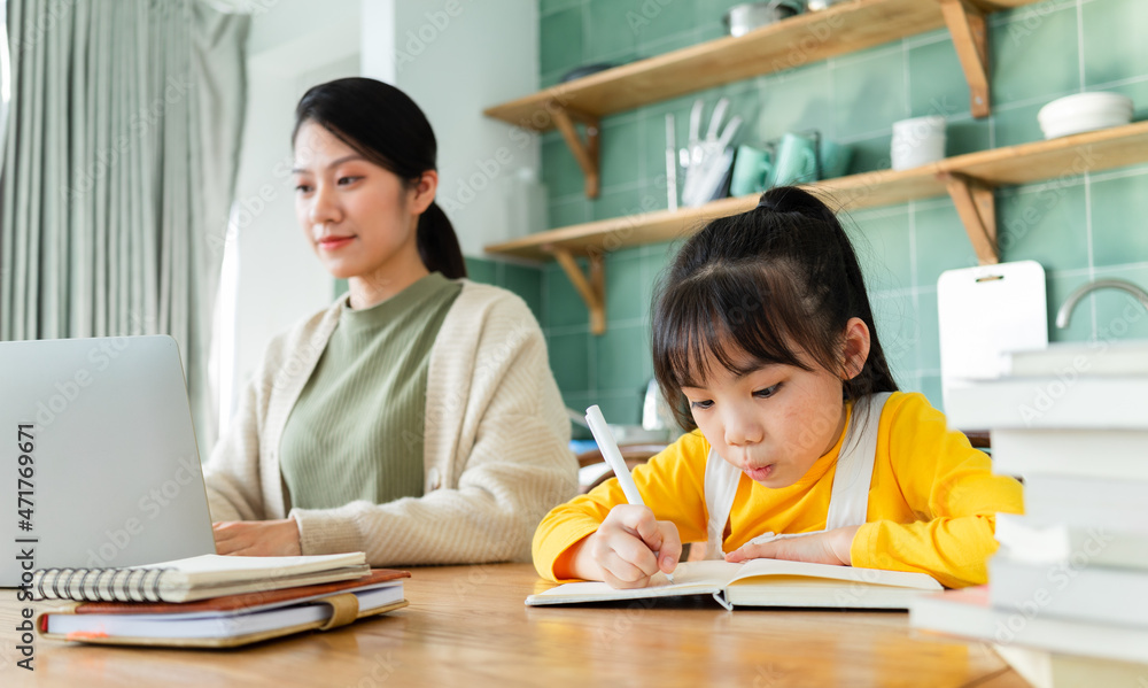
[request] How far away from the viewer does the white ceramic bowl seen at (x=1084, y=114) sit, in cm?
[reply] 226.6 cm
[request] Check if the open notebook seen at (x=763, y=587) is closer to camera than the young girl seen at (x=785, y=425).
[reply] yes
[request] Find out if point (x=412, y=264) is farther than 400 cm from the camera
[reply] no
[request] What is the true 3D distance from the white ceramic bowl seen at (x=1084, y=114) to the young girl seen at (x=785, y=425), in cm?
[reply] 129.8 cm
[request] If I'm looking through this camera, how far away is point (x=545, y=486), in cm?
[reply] 147.5 cm
